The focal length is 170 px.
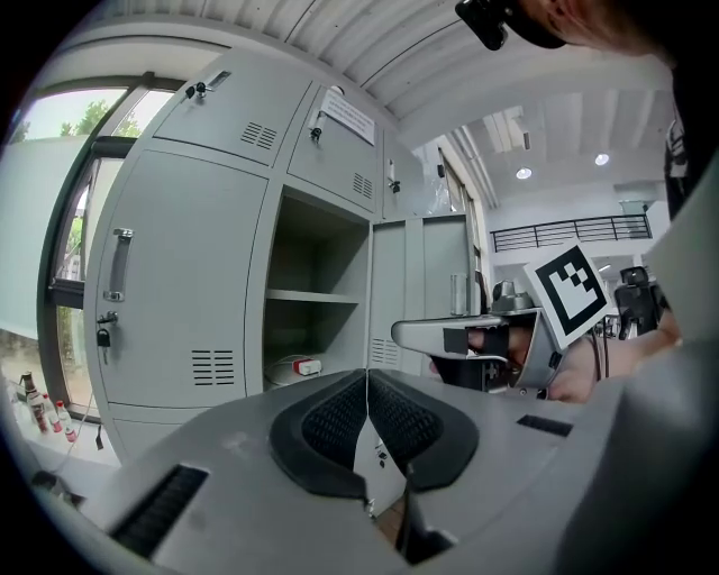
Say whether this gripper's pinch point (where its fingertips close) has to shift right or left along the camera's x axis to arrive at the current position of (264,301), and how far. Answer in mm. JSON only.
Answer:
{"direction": "left", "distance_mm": 183}

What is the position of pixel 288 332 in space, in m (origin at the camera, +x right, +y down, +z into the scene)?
(-0.317, 0.197, 0.677)

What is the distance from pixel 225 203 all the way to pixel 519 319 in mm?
410

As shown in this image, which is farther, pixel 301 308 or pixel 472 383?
pixel 301 308

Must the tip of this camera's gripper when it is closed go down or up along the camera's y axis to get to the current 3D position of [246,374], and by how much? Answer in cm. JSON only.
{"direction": "down", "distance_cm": 9.6}

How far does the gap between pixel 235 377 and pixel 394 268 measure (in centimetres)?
40.6

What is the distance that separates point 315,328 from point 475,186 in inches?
262.52

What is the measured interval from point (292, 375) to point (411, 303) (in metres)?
0.345

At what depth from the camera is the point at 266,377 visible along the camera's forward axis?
1.120 feet

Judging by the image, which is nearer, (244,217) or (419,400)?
(419,400)

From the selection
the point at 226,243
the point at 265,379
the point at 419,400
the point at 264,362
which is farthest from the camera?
the point at 264,362

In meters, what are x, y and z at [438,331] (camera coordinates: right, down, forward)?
(0.063, 0.037, 0.131)

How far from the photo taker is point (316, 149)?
341 mm

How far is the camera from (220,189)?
0.215m

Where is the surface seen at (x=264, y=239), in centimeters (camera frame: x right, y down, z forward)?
(-17.4, -8.4, 27.2)

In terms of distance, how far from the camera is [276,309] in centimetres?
65.4

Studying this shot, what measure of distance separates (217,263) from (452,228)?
18.94 inches

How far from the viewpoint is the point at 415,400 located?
0.234ft

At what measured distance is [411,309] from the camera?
1.254 feet

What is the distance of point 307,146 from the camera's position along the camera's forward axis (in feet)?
1.065

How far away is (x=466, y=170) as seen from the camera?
13.017 ft

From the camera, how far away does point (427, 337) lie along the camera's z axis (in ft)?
0.451

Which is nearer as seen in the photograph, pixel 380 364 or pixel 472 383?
pixel 472 383

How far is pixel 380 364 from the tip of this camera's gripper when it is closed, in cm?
33.5

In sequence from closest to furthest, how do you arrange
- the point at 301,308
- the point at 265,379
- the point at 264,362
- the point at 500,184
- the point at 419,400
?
the point at 419,400, the point at 265,379, the point at 264,362, the point at 301,308, the point at 500,184

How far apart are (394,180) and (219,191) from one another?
0.539 metres

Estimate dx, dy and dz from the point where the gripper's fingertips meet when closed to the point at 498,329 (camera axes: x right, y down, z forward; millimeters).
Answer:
(100, -19, 2)
